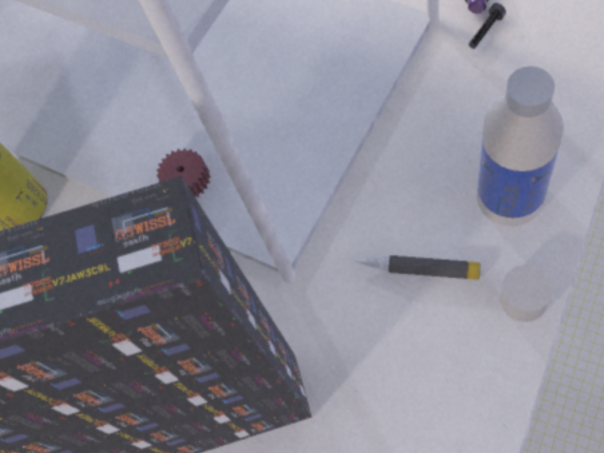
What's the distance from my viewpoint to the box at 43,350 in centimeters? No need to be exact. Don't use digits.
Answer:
thirty-two centimetres
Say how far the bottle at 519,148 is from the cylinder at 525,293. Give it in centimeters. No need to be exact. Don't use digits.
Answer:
eleven centimetres
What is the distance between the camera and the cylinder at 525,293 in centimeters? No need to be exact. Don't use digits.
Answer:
fifty-four centimetres
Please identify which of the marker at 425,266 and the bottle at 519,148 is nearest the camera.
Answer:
the bottle
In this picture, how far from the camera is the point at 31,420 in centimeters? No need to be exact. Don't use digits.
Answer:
thirty-nine centimetres
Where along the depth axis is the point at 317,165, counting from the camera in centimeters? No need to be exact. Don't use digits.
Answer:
sixty-three centimetres
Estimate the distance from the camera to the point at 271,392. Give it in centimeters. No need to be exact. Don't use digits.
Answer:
forty-six centimetres
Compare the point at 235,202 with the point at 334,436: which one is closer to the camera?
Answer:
the point at 334,436
